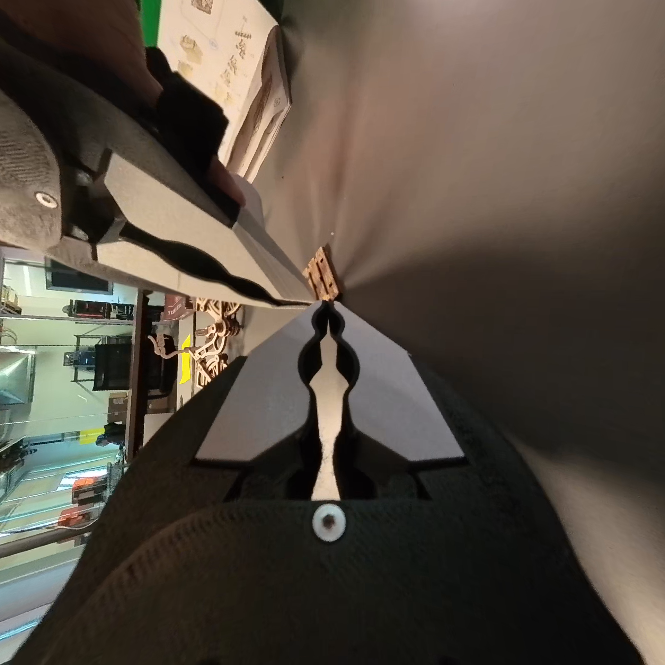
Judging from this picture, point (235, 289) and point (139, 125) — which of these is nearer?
point (139, 125)

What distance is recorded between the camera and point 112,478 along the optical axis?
4995 mm

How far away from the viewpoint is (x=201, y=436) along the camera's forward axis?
69mm

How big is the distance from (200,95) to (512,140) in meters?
0.11

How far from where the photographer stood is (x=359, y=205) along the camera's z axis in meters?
0.14

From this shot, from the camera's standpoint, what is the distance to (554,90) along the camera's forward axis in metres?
0.08

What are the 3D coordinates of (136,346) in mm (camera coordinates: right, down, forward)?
(-1354, 97, 1926)

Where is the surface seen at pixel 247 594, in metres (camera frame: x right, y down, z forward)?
(-0.013, 0.040, 0.042)

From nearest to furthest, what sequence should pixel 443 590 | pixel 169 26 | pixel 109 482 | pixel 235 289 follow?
pixel 443 590
pixel 235 289
pixel 169 26
pixel 109 482

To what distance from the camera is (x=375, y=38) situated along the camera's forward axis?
0.14 m

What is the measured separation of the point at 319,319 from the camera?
12.1 cm

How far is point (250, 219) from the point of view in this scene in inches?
4.70

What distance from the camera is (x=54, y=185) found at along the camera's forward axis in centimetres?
9.4

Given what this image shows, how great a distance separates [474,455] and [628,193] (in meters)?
0.07

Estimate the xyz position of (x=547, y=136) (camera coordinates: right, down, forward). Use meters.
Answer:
(0.060, -0.055, 0.078)

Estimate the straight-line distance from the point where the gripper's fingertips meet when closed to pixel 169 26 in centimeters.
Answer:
30.7

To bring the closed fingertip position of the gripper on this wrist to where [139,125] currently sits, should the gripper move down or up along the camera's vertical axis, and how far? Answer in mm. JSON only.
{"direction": "up", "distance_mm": 46}

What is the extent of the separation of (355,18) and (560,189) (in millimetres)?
158

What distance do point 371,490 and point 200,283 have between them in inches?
5.00

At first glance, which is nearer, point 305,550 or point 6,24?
point 305,550

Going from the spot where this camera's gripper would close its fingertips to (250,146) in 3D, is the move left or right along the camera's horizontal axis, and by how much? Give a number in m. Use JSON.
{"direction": "left", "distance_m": 0.073}

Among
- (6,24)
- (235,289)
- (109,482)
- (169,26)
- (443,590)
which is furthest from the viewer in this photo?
(109,482)

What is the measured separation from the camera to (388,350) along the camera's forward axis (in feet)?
0.33

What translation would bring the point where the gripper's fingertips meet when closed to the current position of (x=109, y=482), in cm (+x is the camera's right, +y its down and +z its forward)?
(-392.9, 266.4, 475.8)

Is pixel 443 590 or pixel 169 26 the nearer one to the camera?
pixel 443 590
